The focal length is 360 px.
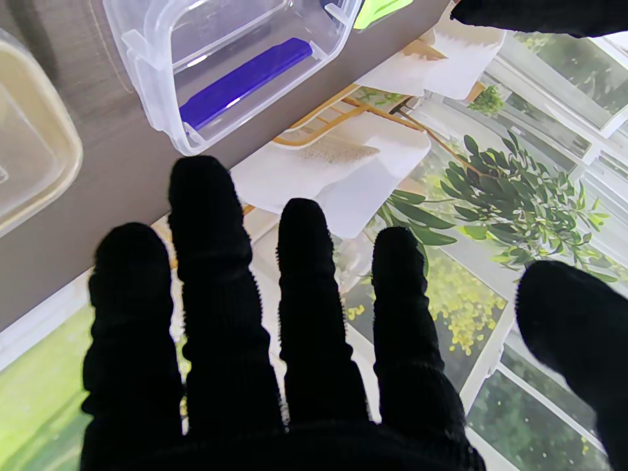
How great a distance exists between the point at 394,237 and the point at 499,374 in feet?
1.423

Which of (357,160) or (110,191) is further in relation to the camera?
(357,160)

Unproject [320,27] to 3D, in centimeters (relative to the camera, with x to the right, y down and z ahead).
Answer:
(0.6, -19.9, 34.0)

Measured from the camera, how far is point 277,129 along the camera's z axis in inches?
22.82

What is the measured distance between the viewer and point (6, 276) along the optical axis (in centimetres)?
31.5

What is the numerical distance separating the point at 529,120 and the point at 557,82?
168mm

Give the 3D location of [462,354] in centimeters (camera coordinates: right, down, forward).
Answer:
(19.1, 15.3, 46.8)

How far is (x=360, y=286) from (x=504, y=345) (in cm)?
20.5

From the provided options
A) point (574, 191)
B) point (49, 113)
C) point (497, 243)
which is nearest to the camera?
point (49, 113)

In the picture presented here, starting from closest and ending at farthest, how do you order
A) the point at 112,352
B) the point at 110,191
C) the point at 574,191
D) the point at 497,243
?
the point at 112,352, the point at 110,191, the point at 497,243, the point at 574,191

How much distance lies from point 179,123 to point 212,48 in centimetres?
11.8

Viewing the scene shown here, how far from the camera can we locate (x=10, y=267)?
1.026ft

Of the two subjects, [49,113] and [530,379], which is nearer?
[49,113]

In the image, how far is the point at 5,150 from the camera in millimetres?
159

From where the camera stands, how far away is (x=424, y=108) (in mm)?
707

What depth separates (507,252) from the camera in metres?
0.569

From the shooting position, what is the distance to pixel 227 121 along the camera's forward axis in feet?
0.995

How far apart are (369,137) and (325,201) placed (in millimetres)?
172

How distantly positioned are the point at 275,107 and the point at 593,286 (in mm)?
497

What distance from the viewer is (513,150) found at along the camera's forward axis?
0.700 m

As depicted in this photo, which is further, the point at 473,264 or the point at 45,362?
the point at 473,264

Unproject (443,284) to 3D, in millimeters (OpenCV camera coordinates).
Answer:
(184, 70, 518)

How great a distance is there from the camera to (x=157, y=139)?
1.134ft
